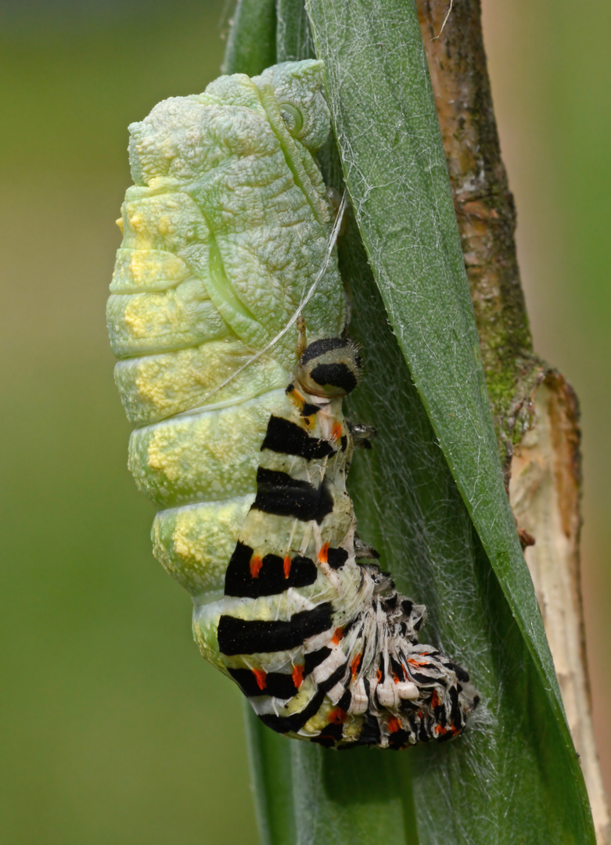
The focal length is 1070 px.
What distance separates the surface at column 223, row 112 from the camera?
It's about 5.1cm away.
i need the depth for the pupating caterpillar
Roughly 5.1cm.
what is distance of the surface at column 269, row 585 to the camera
5.1cm, roughly.
